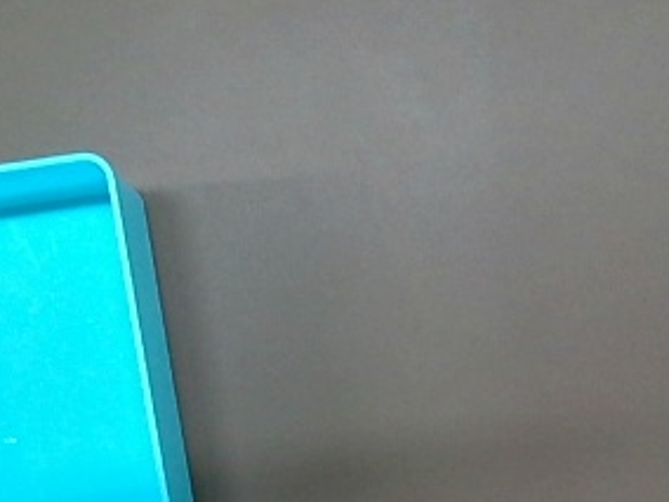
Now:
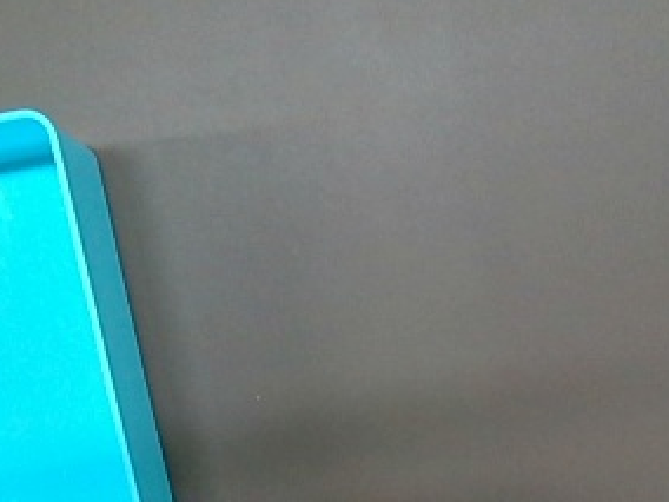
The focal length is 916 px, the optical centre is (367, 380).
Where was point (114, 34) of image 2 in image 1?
[165, 83]
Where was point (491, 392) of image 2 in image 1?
[515, 438]
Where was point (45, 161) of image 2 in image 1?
[101, 201]
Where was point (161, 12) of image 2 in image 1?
[211, 64]
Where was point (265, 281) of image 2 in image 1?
[299, 324]
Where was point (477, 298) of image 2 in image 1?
[504, 346]
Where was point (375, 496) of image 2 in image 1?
out of view
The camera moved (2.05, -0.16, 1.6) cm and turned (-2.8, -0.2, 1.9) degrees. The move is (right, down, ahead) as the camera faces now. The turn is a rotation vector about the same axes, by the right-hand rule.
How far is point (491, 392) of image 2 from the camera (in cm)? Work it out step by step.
Match in image 1: (515, 438)
Lens distortion: small
Without the rotation = (515, 438) rotated by (2.8, 0.2, -1.9) degrees = (519, 388)
Disparity in x = 519 - 491 = 28 px
Pixels from centre = 519 - 367 = 152 px
Depth = (focal length * move right - pixels from centre * move ahead) / disparity = (916 * 2.05 - 152 * 1.6) / 28 = (1877.8 - 243.2) / 28 = 1634.6 / 28 = 58.4 cm
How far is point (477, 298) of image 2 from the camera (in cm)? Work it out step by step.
Match in image 1: (504, 346)
Lens distortion: small
Without the rotation = (504, 346) rotated by (2.8, 0.2, -1.9) degrees = (506, 296)
Disparity in x = 506 - 477 = 29 px
Pixels from centre = 506 - 367 = 139 px
Depth = (focal length * move right - pixels from centre * move ahead) / disparity = (916 * 2.05 - 139 * 1.6) / 29 = (1877.8 - 222.4) / 29 = 1655.4 / 29 = 57.1 cm
